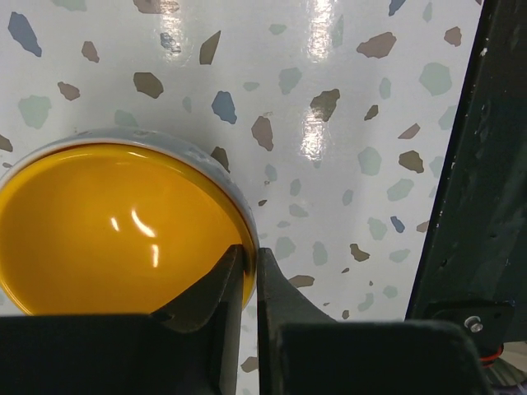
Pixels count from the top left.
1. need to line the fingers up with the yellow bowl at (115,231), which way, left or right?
left
